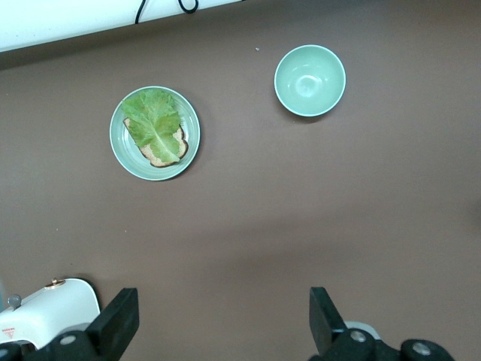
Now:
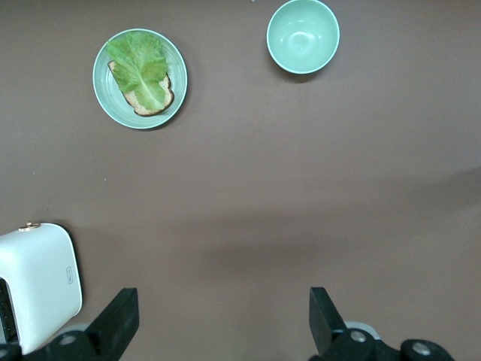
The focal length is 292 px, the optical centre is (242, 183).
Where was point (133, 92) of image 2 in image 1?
[148, 146]
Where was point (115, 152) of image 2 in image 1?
[134, 203]
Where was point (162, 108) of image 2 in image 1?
[177, 159]
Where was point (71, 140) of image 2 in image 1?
[92, 195]
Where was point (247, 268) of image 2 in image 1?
[273, 312]
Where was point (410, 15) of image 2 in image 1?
[413, 50]
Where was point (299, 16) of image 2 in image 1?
[304, 62]
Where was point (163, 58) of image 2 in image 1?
[175, 111]
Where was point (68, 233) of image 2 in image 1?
[91, 287]
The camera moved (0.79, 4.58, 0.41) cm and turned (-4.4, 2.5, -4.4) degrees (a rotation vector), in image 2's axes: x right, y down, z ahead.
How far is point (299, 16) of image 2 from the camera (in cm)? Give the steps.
In image 1: (304, 62)
Lens distortion: small
Without the rotation = (304, 62) rotated by (4.4, -2.5, 4.4) degrees = (303, 41)
Disparity in y = 41 − 16 = 25 px
Pixels from centre = 41 − 183 = -142 px
Depth = (focal length × move down − pixels from centre × move ahead) / disparity = (292 × 4.58 − (-142) × 0.41) / 25 = (1337.36 − (-58.22)) / 25 = 1395.58 / 25 = 55.8 cm
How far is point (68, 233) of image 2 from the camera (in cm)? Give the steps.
In image 1: (91, 287)
Lens distortion: small
Without the rotation = (91, 287) rotated by (4.4, -2.5, 4.4) degrees = (71, 252)
Disparity in y = 252 − 233 = 19 px
Pixels from centre = 252 − 183 = 69 px
Depth = (focal length × move down − pixels from centre × move ahead) / disparity = (292 × 4.58 − 69 × 0.41) / 19 = (1337.36 − 28.29) / 19 = 1309.07 / 19 = 68.9 cm
